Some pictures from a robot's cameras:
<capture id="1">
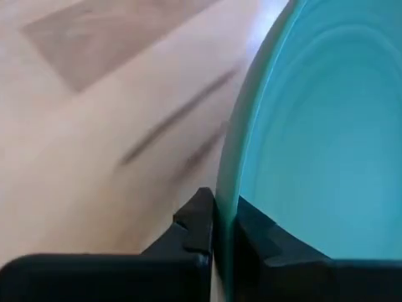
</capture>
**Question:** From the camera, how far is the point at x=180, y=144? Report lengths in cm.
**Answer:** 17.8cm

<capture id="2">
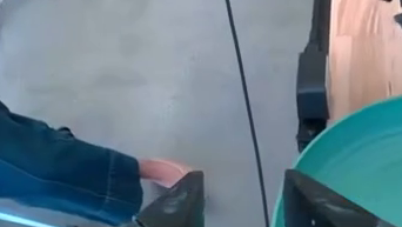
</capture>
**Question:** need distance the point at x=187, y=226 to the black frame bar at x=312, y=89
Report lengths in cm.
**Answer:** 25.8cm

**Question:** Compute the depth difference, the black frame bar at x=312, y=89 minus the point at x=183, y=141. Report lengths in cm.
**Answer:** -98.0cm

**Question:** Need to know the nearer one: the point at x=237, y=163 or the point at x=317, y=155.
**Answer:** The point at x=317, y=155

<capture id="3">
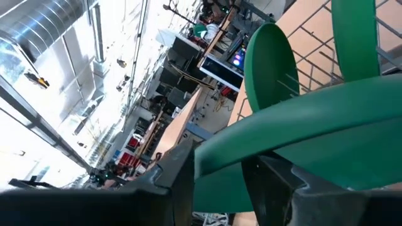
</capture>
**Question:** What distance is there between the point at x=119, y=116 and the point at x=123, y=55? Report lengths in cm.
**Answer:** 160.2cm

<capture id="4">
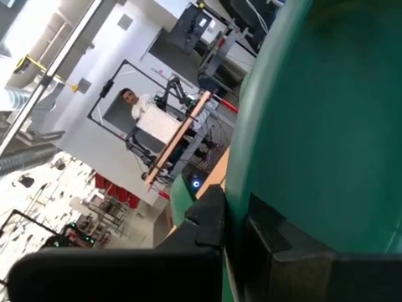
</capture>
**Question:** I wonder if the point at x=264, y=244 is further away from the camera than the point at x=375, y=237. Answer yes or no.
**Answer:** No

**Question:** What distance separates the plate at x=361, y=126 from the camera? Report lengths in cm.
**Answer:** 14.4cm

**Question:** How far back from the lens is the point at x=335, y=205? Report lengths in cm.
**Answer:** 14.5cm

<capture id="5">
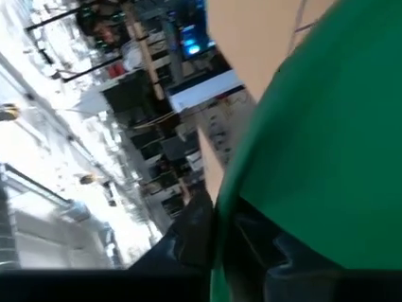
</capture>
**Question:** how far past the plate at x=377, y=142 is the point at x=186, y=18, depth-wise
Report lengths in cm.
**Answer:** 274.1cm

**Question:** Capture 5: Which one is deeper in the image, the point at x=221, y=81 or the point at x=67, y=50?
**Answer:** The point at x=67, y=50

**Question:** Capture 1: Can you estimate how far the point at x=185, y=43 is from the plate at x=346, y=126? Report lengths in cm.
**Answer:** 12.0cm

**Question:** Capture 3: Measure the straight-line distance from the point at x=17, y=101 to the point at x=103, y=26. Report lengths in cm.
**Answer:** 252.1cm

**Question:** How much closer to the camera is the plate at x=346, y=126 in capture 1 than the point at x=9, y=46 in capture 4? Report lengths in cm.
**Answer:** 251.6cm

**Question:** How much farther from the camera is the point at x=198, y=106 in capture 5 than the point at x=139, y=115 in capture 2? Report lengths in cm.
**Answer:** 319.8cm

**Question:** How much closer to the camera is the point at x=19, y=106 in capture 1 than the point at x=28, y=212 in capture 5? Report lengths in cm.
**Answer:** 382.7cm

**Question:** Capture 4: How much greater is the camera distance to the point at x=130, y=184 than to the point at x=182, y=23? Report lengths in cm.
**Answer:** 201.3cm

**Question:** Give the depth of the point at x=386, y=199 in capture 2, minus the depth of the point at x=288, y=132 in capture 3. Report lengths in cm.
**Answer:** 20.4cm

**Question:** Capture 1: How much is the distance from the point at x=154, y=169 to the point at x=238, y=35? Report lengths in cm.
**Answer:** 14.8cm

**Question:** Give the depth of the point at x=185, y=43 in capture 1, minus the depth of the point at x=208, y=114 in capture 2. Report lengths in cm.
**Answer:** -113.3cm

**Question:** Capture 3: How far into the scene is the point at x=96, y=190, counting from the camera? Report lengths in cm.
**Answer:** 3.6cm

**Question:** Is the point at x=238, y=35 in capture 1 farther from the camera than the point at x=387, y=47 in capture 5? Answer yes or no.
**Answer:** Yes

